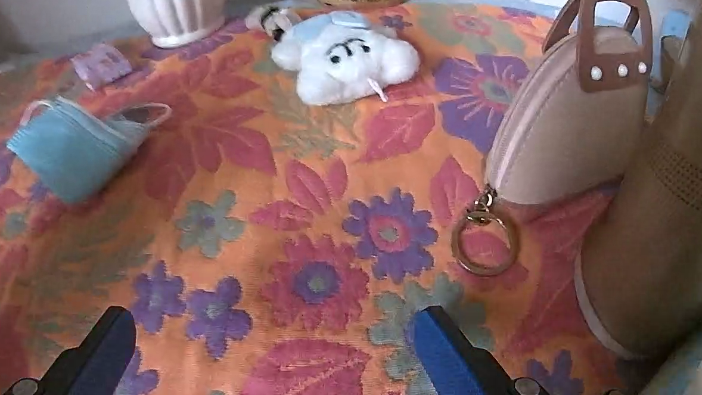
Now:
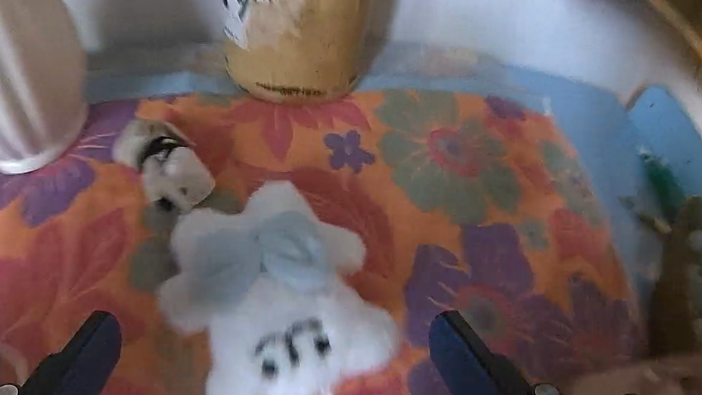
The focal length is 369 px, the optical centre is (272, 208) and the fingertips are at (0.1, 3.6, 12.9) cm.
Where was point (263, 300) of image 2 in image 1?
[332, 33]
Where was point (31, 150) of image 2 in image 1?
[189, 28]
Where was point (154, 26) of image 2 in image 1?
out of view
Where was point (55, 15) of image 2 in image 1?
out of view
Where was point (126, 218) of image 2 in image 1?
[253, 50]
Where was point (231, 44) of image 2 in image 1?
out of view
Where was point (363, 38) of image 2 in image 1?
out of view
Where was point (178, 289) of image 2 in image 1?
[283, 42]
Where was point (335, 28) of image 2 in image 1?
out of view
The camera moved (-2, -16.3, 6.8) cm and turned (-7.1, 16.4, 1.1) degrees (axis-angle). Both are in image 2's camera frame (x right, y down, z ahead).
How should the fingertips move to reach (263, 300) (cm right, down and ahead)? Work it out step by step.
In image 1: (332, 33)
Lens distortion: too large to triangulate
Estimated depth ≈ 12.3 cm
Right of the camera = (x − centre x) × depth / focal length = (263 − 272) × 12.3 / 369 = -0.3 cm
Down from the camera = (y − centre y) × depth / focal length = (300 − 208) × 12.3 / 369 = 3.1 cm
From the fingertips = (right, down, depth) − fingertips = (-0.3, 3.1, 12.3) − (0.1, 3.6, 12.9) = (-0.4, -0.5, -0.6) cm
Between the fingers? yes
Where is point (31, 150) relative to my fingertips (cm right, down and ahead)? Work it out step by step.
In image 1: (189, 28)
Lens distortion: too large to triangulate
Estimated depth ≈ 17.3 cm
Right of the camera ≈ -13.5 cm
Down from the camera ≈ -3.3 cm
From the fingertips = (right, down, depth) − fingertips = (-13.5, -3.3, 17.3) − (0.1, 3.6, 12.9) = (-13.6, -6.9, 4.4) cm
Between the fingers? no
